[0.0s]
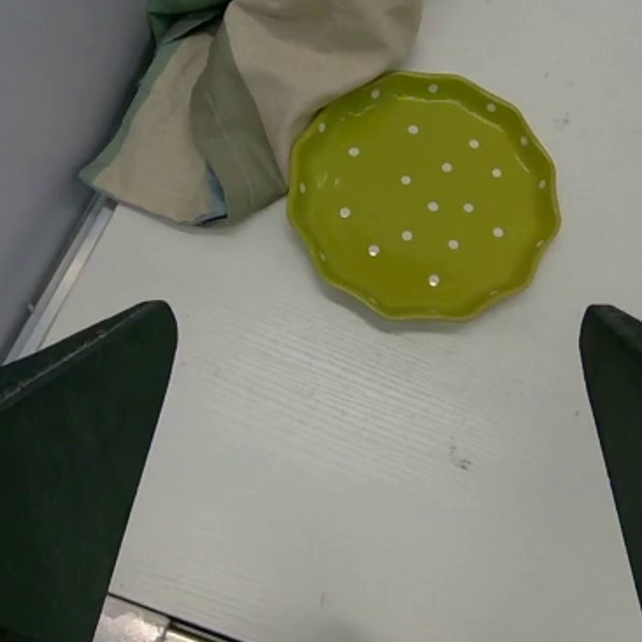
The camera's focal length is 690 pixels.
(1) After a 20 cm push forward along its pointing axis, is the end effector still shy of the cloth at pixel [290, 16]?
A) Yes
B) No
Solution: A
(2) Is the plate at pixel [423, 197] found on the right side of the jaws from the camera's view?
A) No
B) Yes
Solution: B
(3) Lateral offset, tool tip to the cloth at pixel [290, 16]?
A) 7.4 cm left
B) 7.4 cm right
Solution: A
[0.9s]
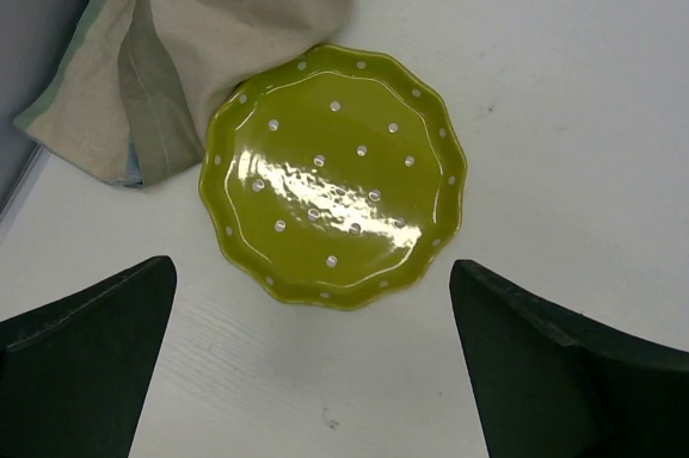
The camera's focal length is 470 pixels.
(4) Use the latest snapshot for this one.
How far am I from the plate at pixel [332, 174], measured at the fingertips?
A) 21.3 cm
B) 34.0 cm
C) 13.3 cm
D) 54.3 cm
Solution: A
